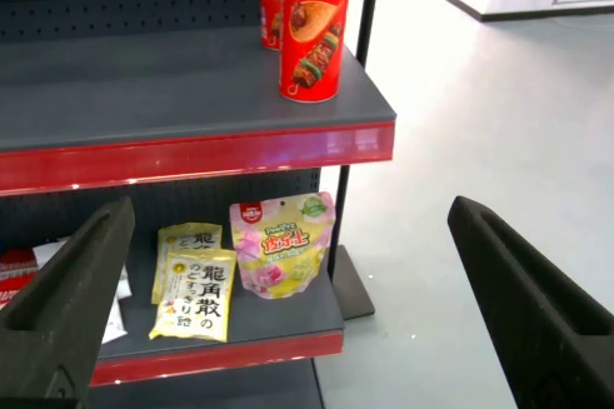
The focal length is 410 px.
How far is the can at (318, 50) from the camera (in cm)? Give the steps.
Physical span: about 6.1 cm
Endpoints: (282, 49), (342, 52)
Apparent span = sqrt((342 - 282)^2 + (52 - 49)^2) = 60 px
Depth = focal length * physical span / apparent span = 410 * 6.1 / 60 = 41.7 cm
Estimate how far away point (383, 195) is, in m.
1.805
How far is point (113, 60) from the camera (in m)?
0.542
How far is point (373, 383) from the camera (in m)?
1.213
